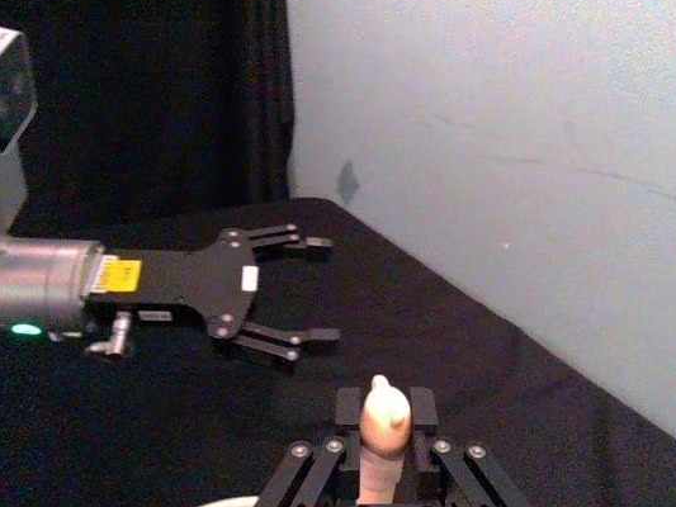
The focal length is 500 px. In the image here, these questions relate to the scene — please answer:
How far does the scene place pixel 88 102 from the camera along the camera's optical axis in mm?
787

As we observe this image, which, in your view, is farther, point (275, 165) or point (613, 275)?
point (275, 165)

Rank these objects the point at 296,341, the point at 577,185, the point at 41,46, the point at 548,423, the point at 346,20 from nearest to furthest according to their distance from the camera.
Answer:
the point at 296,341 < the point at 548,423 < the point at 577,185 < the point at 346,20 < the point at 41,46

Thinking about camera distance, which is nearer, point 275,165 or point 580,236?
point 580,236

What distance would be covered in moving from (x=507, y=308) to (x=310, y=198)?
41.7 cm

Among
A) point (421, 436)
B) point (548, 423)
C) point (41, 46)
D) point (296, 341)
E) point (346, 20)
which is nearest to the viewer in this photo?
point (421, 436)

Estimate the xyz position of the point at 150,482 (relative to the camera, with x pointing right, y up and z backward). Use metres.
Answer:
(-0.124, -0.151, -0.336)

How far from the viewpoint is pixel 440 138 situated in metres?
0.56

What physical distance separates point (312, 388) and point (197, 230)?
0.39 m

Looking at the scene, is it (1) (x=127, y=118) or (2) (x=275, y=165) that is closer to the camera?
(1) (x=127, y=118)

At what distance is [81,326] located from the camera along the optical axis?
0.30 metres

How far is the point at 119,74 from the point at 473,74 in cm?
57.5

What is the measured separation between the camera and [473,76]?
48.9cm

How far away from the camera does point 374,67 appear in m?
0.64

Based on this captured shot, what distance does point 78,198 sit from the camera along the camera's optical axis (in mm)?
833

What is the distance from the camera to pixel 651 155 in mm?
348

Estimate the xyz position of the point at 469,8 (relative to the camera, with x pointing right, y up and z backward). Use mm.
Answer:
(128, 238, -473)

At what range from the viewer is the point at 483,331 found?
492 millimetres

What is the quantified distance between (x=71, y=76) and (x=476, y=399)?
0.74 m

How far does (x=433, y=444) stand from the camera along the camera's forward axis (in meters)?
0.14

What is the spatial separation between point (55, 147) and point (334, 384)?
24.97 inches

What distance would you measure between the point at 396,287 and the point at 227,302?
0.30m

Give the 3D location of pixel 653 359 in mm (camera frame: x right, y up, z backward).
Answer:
(248, -83, -379)
